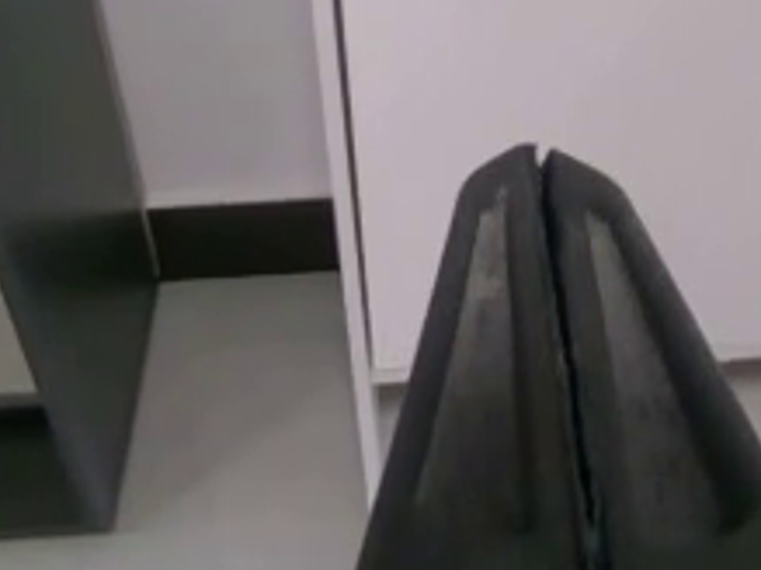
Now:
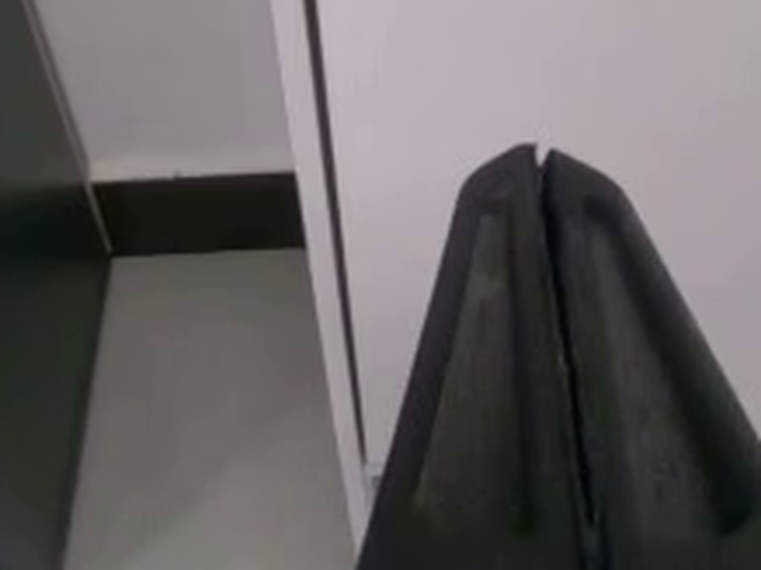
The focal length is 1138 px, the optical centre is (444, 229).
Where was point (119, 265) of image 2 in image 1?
[165, 289]
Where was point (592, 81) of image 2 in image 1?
[535, 20]
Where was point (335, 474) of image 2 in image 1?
[351, 439]
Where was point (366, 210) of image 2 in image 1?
[377, 127]
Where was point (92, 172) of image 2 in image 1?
[148, 199]
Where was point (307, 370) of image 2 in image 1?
[327, 363]
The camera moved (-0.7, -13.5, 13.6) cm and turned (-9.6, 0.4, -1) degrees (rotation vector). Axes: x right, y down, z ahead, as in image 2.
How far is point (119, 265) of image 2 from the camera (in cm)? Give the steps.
Match in image 1: (165, 289)
Lens distortion: small
Corrected for the turn = (165, 289) rotated by (9.6, -0.4, 1) degrees = (156, 93)
Parallax in y = 93 - 265 = -172 px
Pixels from centre = 93 - 229 = -136 px
Depth = (focal length · move down - pixels from centre · move ahead) / parallax = (1138 · (-13.5) - (-136) · 13.6) / (-172) = (-15363 - (-1849.6)) / (-172) = -13513.4 / (-172) = 78.6 cm
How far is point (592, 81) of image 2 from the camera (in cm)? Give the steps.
Match in image 1: (535, 20)
Lens distortion: small
Corrected for the turn = (535, 20) rotated by (9.6, -0.4, 1) degrees = (537, -183)
Parallax in y = -183 - 81 = -264 px
Pixels from centre = -183 - 229 = -412 px
Depth = (focal length · move down - pixels from centre · move ahead) / parallax = (1138 · (-13.5) - (-412) · 13.6) / (-264) = (-15363 - (-5603.2)) / (-264) = -9759.8 / (-264) = 37.0 cm
